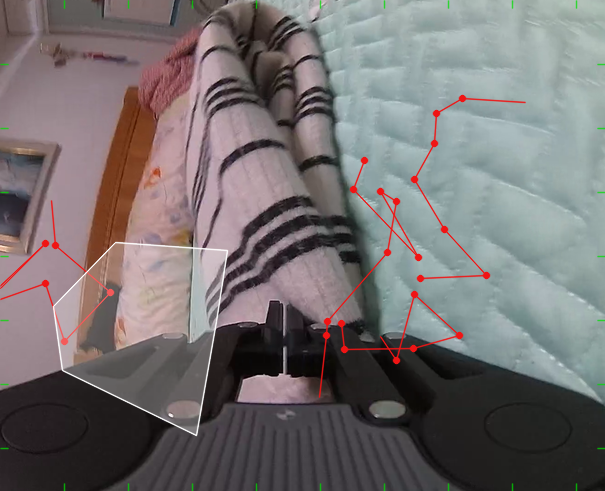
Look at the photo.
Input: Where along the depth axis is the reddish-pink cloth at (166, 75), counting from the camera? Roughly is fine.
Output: ~1326 millimetres
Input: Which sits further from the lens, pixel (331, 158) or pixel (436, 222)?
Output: Pixel (331, 158)
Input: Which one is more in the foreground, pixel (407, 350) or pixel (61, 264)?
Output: Pixel (407, 350)
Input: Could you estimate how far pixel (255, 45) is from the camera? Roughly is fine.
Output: ~220 millimetres
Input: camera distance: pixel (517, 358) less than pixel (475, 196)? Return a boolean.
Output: True
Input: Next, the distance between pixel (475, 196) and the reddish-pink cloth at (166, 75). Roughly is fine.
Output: ~1581 millimetres
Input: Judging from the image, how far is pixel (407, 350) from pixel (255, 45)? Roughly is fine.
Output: ~229 millimetres
